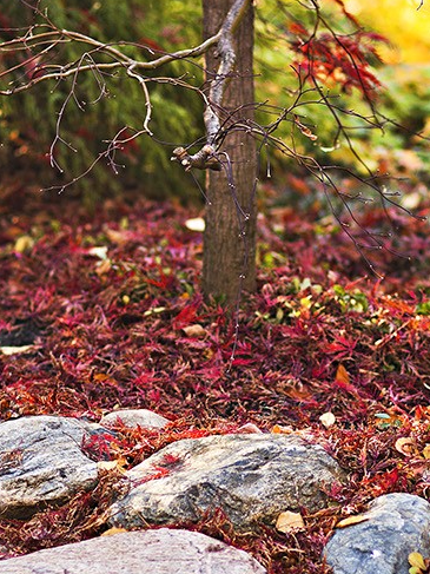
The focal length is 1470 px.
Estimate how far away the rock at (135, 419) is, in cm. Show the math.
Opposite edges: (101, 417), (169, 423)
Real size ≈ 22.4 cm
Size in the image = √((169 − 101)² + (423 − 417)²) = 68 px
Distance = focal length × real size / size in the image = 1470 × 22.4 / 68 = 484.2 cm
